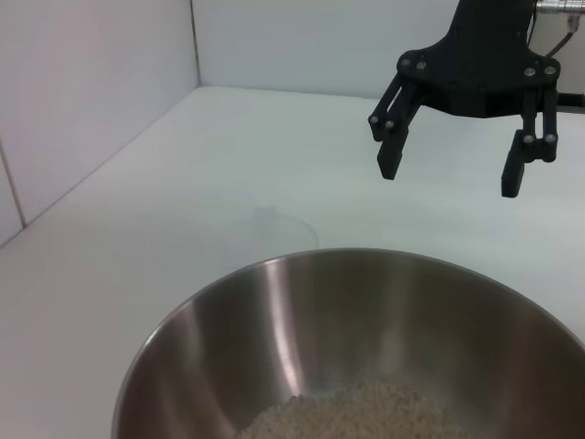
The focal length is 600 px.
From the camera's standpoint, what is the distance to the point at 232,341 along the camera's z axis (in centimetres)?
36.6

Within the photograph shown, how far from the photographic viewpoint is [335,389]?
379 mm

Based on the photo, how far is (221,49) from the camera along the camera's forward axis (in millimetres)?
830

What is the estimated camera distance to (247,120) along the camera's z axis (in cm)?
75.0

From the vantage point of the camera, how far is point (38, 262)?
503mm

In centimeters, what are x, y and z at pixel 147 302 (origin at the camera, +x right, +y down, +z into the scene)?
(-11.0, 6.4, 45.6)

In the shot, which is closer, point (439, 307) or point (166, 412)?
point (166, 412)

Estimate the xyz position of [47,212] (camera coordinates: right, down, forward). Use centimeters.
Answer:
(-23.2, -0.6, 57.1)

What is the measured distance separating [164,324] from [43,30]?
0.34m

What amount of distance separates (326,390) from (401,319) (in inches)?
2.69

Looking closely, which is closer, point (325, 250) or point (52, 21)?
point (325, 250)

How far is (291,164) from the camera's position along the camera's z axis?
0.65 m

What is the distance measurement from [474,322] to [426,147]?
1.090 ft

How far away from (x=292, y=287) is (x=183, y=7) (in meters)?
0.52

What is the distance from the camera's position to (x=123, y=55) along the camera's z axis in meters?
0.67

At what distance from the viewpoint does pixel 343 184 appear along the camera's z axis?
0.61 metres

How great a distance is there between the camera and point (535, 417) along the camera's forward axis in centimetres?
33.2

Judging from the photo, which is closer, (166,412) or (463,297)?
(166,412)

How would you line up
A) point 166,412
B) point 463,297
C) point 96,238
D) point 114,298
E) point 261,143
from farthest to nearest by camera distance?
point 261,143 > point 96,238 > point 114,298 > point 463,297 > point 166,412

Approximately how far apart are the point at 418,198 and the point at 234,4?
394 millimetres

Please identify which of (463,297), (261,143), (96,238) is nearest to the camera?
(463,297)

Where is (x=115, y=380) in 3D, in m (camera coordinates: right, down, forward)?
(-0.115, 0.105, 0.391)

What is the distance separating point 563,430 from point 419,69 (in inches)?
8.51
